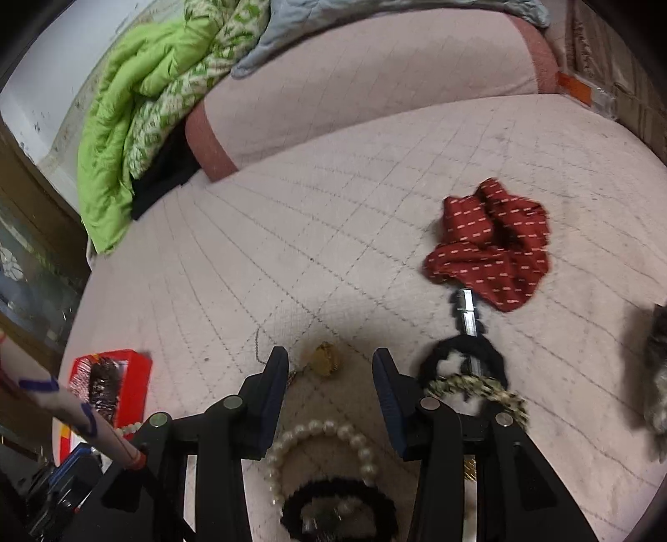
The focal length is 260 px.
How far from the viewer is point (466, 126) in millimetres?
239

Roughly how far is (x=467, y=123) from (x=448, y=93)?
12.8cm

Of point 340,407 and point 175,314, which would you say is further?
point 175,314

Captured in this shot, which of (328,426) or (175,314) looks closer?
(328,426)

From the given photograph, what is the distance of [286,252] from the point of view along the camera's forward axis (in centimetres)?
22.5

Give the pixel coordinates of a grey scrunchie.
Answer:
[656,375]

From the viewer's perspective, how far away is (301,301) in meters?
0.189

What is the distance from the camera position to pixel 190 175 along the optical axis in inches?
19.57

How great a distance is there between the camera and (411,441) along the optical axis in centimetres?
6.5

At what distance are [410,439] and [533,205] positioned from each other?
16.0 cm

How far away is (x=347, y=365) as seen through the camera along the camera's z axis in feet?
0.491

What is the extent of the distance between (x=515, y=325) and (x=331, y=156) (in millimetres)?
282

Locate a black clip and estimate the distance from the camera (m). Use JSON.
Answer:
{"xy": [468, 321], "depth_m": 0.127}

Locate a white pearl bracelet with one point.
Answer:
[321, 429]

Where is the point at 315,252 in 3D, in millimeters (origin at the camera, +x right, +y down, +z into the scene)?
(-11, -29, 211)

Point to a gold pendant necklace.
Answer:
(325, 364)

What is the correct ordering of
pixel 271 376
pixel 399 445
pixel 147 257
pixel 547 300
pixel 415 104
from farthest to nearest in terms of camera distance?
pixel 147 257 → pixel 415 104 → pixel 547 300 → pixel 271 376 → pixel 399 445

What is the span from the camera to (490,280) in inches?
4.85

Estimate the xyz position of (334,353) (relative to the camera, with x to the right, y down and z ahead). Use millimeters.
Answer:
(4, 41, 154)

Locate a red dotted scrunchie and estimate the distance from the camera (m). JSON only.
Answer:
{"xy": [492, 246], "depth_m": 0.126}

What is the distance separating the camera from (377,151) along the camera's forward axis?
0.878 ft

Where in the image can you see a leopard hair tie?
(479, 387)

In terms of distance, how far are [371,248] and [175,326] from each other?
0.690ft
